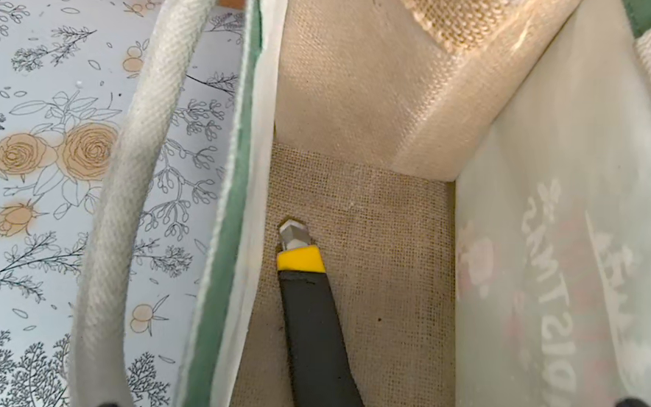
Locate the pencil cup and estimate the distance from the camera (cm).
I don't see a pencil cup.
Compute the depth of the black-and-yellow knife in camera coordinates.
Roughly 29.6cm.
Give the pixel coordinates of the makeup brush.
This image doesn't seem to have a makeup brush in it.
